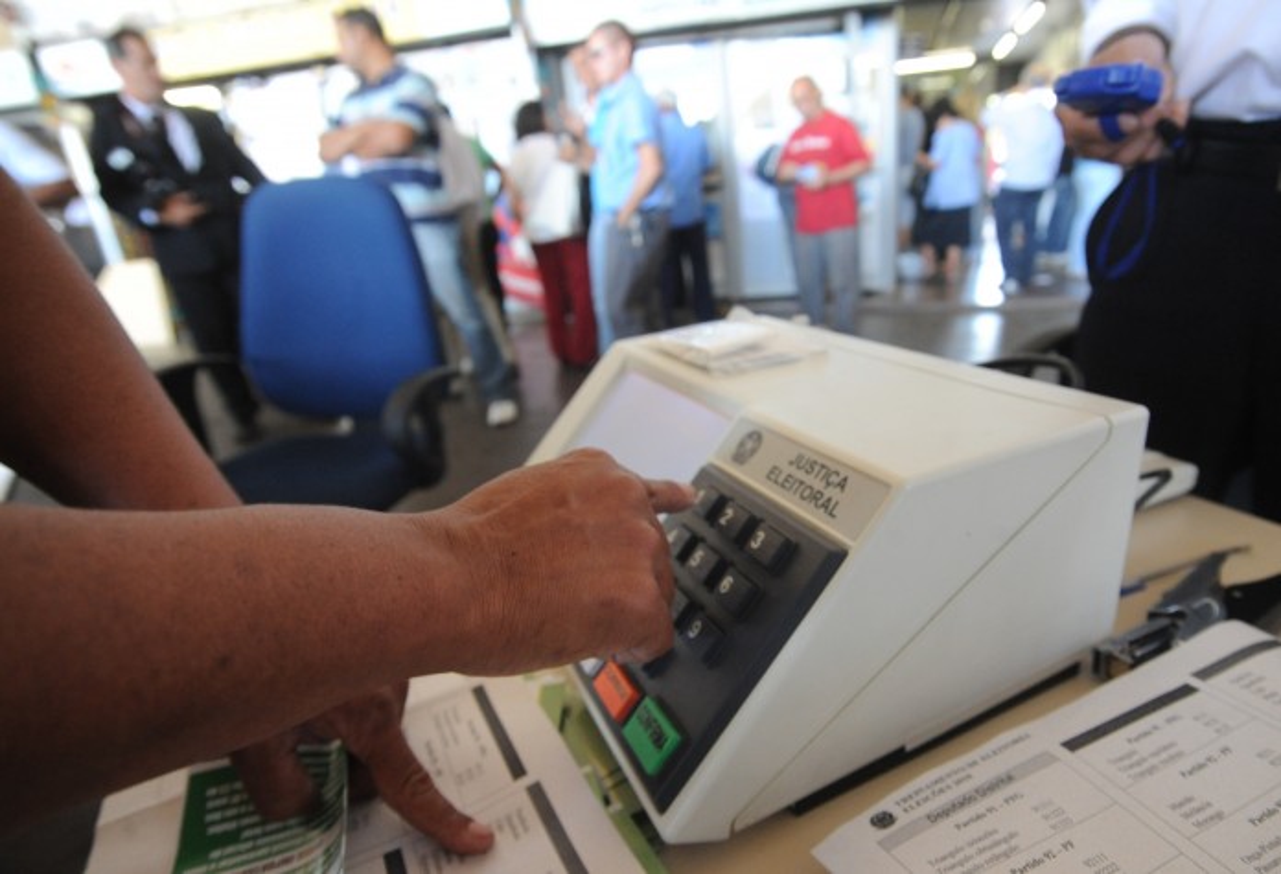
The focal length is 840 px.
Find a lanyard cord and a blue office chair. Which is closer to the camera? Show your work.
Lanyard cord: pixel (1149, 208), depth ≈ 104.7 cm
Blue office chair: pixel (334, 348), depth ≈ 160.1 cm
Compare the depths: 104.7 < 160.1
Closer to the camera: lanyard cord
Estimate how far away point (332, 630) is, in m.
0.47
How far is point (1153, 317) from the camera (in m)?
1.06
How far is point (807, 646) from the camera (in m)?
0.58
